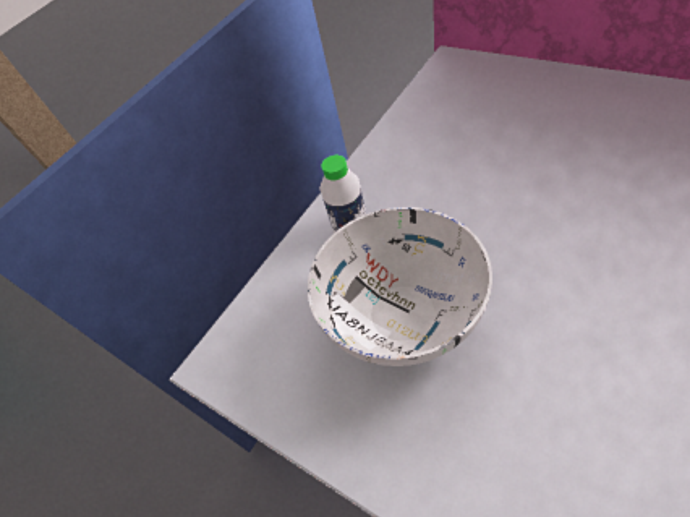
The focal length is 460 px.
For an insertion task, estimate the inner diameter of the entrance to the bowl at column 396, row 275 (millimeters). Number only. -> 188
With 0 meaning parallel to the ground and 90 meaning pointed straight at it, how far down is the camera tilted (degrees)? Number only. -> 51
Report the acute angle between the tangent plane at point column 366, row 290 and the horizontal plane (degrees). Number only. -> 35
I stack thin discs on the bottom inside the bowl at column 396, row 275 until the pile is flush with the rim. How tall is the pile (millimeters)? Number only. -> 78
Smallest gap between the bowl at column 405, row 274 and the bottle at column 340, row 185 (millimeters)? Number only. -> 41
